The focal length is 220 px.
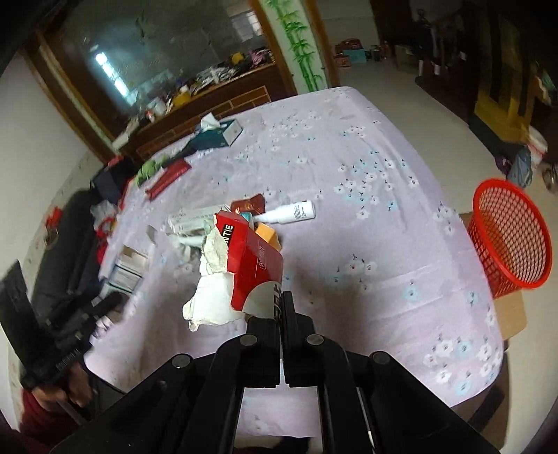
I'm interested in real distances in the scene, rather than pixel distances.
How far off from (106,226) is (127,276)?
4.166 ft

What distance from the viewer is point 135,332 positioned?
0.346 m

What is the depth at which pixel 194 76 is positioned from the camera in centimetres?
102.8

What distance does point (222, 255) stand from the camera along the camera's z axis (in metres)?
0.115

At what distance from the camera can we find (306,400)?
20.1cm

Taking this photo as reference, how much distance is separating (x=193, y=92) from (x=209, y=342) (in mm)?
1239

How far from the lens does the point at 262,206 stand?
0.381m

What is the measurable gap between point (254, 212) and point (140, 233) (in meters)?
0.372

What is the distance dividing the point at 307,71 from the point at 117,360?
1509 millimetres

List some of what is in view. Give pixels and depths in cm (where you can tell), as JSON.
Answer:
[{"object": "white bottle", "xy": [293, 213], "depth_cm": 33.4}, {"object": "torn red carton", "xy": [251, 258], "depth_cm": 12.0}, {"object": "red mesh basket", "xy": [509, 234]}, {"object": "teal tissue box", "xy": [220, 134], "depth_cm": 54.8}, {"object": "table", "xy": [349, 157], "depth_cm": 39.2}]

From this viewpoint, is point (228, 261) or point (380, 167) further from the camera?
point (380, 167)

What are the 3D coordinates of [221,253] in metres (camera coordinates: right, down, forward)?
(-0.030, 0.007, 0.116)

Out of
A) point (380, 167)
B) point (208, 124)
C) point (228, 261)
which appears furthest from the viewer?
point (208, 124)

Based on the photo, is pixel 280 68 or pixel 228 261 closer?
pixel 228 261

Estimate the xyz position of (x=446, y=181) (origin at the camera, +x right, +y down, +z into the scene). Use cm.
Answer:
(116.8, -40.3, 107.3)

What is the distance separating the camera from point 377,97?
73.13 inches

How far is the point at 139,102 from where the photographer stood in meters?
1.029

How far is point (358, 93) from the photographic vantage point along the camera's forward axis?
547 millimetres
